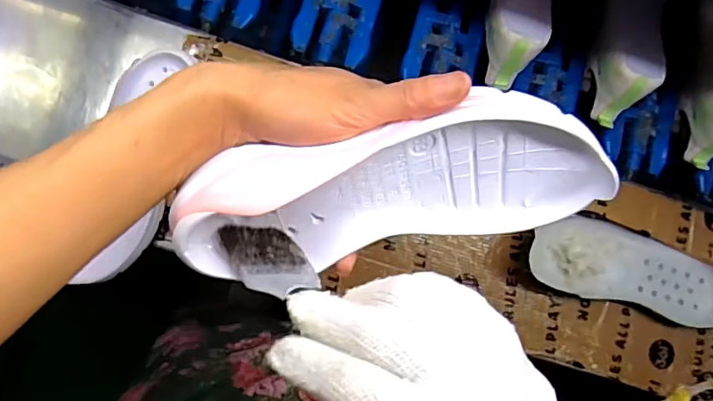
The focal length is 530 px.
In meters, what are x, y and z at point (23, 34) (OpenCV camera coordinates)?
(-0.338, -0.169, 0.533)

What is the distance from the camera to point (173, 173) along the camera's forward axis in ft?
0.839

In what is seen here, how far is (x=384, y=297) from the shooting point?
0.226m

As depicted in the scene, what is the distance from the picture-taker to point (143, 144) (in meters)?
0.237

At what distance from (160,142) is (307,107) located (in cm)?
6.9

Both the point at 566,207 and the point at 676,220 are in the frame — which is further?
the point at 676,220

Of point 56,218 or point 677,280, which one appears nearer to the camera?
point 56,218

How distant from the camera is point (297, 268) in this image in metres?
0.286

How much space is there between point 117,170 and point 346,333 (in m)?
0.124

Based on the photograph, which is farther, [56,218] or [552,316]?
[552,316]

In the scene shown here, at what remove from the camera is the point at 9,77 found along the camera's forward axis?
1.734ft

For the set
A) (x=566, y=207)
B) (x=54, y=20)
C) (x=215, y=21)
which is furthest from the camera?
(x=215, y=21)

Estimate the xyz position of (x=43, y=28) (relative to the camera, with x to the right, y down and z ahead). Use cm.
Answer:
(-32.2, -17.8, 53.9)

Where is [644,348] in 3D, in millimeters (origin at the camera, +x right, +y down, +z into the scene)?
(342, 175, 626)

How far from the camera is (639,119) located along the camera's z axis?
66.3 centimetres

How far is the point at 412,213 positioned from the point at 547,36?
35.6 cm

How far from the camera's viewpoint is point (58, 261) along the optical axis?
0.768 ft

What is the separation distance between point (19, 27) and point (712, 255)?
2.692 feet

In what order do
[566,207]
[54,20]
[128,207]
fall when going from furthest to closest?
1. [54,20]
2. [566,207]
3. [128,207]

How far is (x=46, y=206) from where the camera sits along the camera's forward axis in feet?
0.727

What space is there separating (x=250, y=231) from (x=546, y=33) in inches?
16.64

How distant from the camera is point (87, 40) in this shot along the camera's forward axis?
0.547 m

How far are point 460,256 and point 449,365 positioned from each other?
0.403 m
